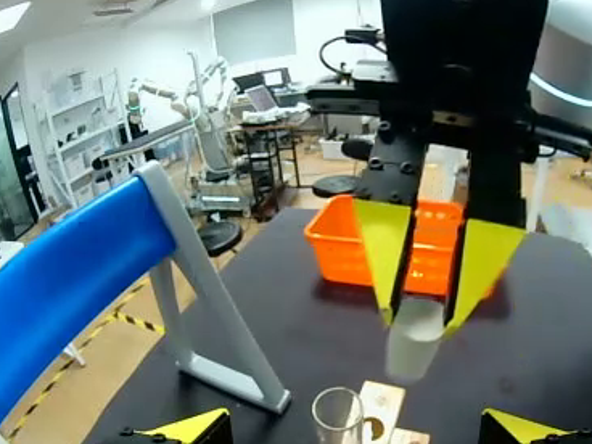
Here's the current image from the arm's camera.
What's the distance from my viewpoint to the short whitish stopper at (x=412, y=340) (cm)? It's about 9.7 cm away.
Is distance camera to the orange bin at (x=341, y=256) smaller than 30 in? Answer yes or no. Yes.
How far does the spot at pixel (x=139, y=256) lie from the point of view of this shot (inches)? Estimated at 9.4 in.
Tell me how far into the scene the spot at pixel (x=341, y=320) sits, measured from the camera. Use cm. Maybe 44.6 cm.
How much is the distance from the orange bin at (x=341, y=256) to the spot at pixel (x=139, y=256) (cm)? They're about 31.6 cm apart.
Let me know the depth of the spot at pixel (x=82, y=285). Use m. Around 0.199 m.
